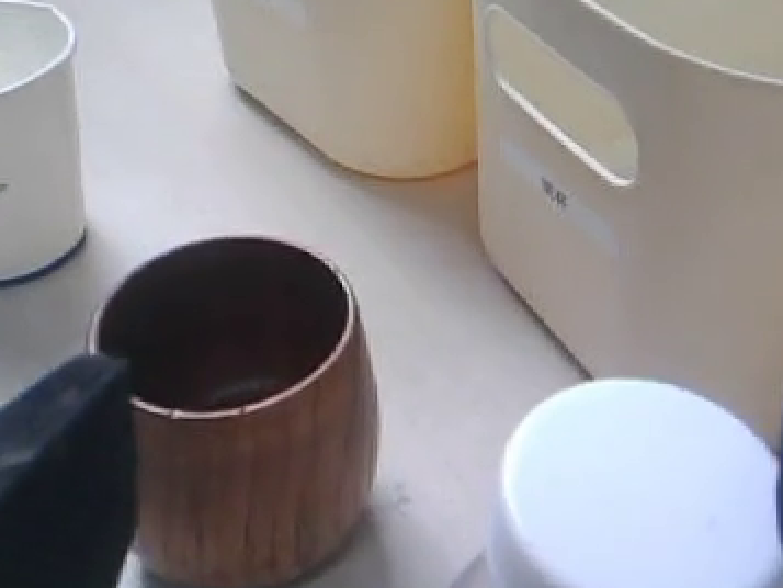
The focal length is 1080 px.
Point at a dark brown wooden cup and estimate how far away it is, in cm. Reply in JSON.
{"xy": [237, 332], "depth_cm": 31.4}
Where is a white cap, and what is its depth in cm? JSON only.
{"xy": [637, 569], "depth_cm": 12.8}
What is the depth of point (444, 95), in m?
0.423
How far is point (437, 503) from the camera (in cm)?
31.7
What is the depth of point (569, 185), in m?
0.322
